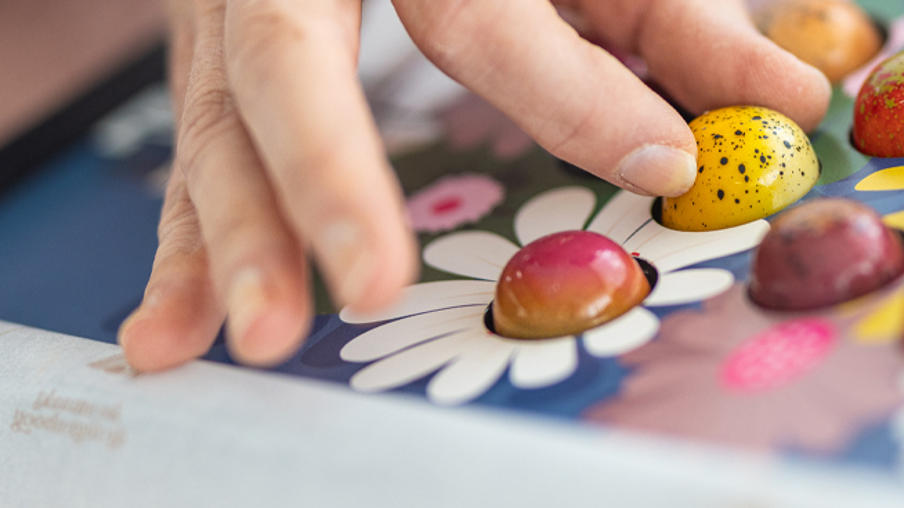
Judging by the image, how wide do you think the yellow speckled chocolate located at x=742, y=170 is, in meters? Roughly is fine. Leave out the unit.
0.02
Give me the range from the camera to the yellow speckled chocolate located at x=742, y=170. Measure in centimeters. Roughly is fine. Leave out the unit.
34
